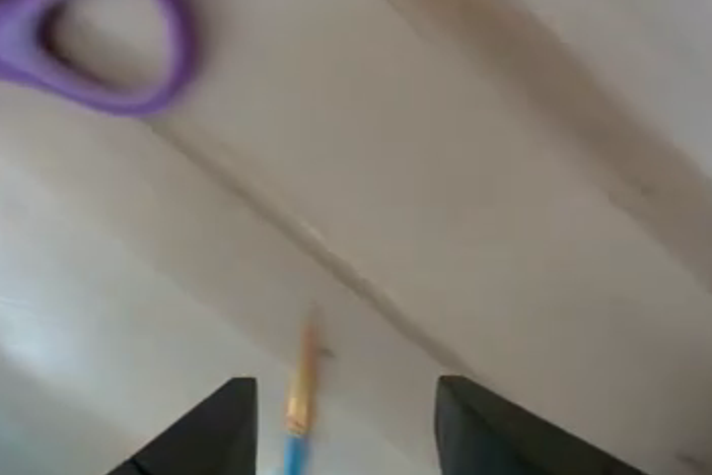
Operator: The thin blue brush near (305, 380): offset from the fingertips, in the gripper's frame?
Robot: left by 6 millimeters; down by 33 millimeters; forward by 69 millimeters
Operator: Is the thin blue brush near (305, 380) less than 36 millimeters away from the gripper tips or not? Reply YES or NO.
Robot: NO
